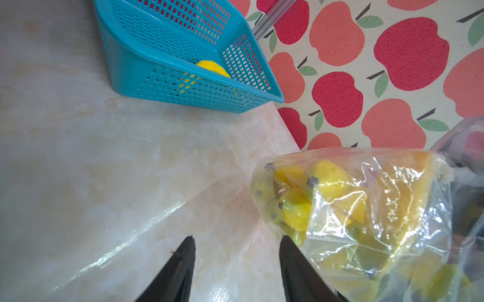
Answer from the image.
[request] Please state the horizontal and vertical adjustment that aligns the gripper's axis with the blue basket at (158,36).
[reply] It's 151 mm to the left and 121 mm up.
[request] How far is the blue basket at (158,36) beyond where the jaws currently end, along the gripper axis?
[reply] I'd say 315 mm.
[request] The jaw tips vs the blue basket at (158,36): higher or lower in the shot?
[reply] In the shot, the jaw tips appear lower than the blue basket at (158,36).
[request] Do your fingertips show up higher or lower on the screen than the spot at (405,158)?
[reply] In the frame, the fingertips appear lower than the spot at (405,158).
